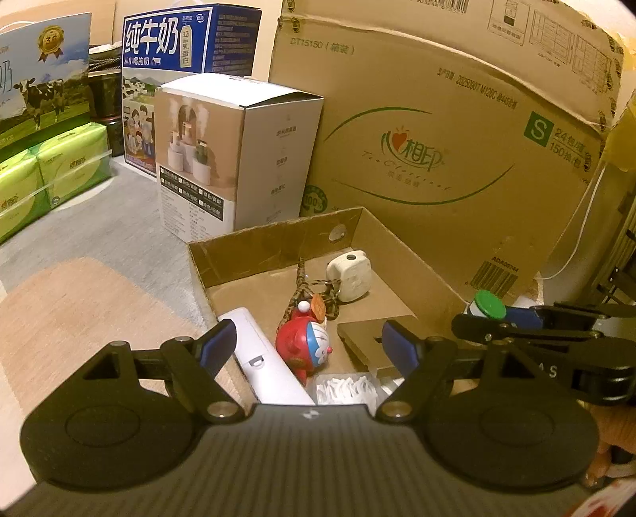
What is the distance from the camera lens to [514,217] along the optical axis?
271 mm

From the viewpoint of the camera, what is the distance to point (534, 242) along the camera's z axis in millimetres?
272

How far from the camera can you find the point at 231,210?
0.872 feet

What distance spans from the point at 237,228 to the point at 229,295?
69mm

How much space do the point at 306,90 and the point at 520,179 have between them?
26.1 cm

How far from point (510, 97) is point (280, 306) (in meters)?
0.32

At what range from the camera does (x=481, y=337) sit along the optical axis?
0.17 metres

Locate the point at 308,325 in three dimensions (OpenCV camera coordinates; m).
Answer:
(-0.001, 0.059, 0.233)

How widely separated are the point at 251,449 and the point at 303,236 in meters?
0.28

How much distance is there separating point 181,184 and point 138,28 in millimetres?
293

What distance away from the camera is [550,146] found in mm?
212

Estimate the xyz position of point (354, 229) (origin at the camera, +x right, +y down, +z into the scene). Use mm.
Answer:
(56, -28, 372)

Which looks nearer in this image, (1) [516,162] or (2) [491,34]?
(2) [491,34]

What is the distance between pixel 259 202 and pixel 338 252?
5.18 inches

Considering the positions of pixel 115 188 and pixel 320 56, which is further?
pixel 115 188

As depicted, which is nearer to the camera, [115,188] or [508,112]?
[508,112]

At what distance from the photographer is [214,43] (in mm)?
273

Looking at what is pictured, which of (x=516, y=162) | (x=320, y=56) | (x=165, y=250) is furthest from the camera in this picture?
(x=165, y=250)

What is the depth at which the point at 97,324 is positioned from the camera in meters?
0.23

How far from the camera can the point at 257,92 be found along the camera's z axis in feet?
0.78

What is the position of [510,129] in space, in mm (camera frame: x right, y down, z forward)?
(200, -122, 227)

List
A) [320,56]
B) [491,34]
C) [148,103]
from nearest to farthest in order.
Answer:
[491,34], [320,56], [148,103]

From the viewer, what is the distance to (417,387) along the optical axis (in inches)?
2.65
